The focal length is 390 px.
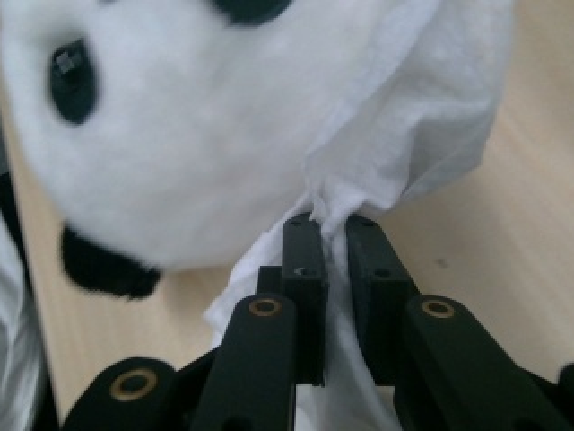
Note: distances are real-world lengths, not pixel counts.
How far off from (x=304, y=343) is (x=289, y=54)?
66mm

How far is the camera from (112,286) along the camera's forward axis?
129 millimetres

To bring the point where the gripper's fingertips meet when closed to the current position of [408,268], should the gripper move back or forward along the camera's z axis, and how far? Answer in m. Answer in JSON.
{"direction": "forward", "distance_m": 0.045}

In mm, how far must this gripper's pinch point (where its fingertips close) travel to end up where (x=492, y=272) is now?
82

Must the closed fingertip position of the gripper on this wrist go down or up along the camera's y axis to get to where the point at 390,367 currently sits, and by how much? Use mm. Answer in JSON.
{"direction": "down", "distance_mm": 23}

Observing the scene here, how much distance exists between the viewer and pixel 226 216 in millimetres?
113

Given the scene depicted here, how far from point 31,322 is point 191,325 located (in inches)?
7.57

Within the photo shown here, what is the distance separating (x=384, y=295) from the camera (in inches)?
2.87

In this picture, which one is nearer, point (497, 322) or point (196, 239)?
point (196, 239)

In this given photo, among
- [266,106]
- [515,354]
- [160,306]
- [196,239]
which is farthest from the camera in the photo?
[160,306]

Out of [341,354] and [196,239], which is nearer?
[341,354]

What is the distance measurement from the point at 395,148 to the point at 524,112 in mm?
113

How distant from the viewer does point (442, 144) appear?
96mm

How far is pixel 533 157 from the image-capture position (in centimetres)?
16.3

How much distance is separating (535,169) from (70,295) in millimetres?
209

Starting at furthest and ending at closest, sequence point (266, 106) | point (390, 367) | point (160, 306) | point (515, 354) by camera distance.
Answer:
point (160, 306) → point (515, 354) → point (266, 106) → point (390, 367)

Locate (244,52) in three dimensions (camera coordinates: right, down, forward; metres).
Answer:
(-0.010, -0.037, 0.089)

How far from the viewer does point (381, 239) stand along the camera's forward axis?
89 millimetres

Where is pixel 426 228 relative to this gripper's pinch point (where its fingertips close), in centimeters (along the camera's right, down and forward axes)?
(4.8, -0.1, 4.9)

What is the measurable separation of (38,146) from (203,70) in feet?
0.181

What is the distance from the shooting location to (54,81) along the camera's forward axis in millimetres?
98

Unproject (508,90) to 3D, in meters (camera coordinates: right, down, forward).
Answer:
(0.100, -0.056, 0.174)

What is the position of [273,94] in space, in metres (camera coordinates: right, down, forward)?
(-0.003, -0.030, 0.096)

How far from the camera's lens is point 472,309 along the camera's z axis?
0.148 m

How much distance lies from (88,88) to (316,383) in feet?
0.274

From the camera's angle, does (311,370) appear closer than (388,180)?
Yes

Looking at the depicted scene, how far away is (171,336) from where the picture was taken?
0.535 ft
